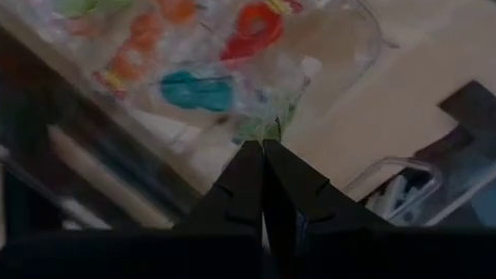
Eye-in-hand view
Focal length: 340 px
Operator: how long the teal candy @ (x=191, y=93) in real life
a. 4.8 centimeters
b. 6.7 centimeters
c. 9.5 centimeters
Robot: a. 4.8 centimeters
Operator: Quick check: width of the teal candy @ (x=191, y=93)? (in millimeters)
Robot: 19 millimeters
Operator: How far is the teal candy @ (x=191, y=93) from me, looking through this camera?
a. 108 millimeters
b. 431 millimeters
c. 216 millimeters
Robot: c. 216 millimeters
